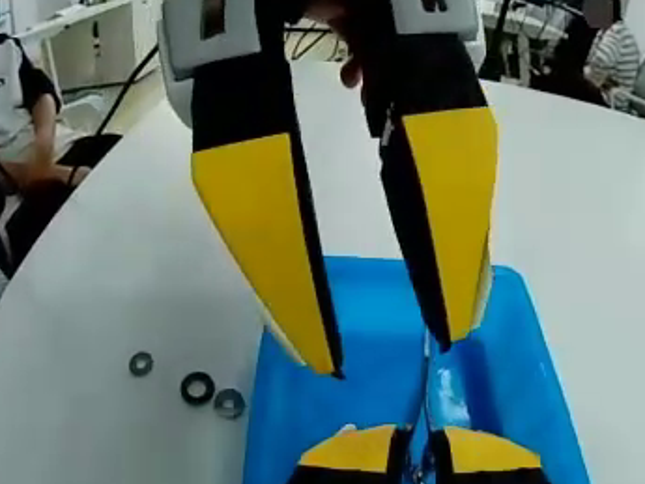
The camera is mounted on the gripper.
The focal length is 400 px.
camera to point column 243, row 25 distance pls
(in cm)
7.9 cm
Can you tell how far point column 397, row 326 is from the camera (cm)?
20.8 cm
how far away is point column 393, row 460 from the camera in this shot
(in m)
0.085 m
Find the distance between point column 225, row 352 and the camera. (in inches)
8.3 in
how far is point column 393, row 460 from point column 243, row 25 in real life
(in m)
0.107 m
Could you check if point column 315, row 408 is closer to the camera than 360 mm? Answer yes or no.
yes
